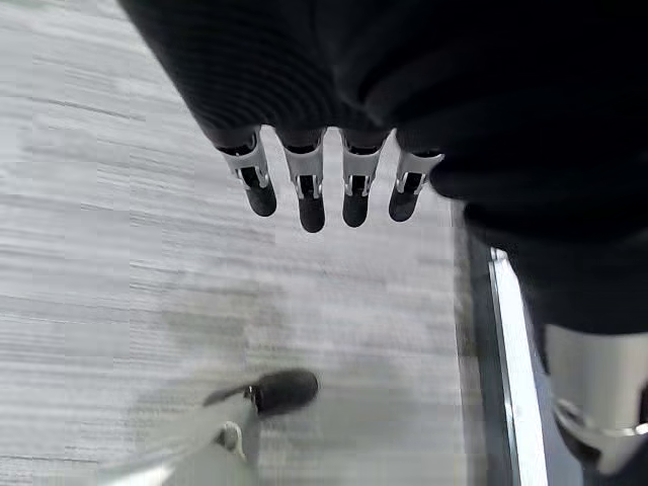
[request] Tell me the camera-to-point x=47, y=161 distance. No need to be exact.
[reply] About 505 millimeters.
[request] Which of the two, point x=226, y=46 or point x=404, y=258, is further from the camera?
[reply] Point x=404, y=258 sits farther back.
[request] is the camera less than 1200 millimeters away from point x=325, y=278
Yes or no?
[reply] Yes
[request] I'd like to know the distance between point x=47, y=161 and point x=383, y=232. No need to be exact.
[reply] approx 568 millimeters
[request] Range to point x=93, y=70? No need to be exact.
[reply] Point x=93, y=70 sits about 564 millimeters away.
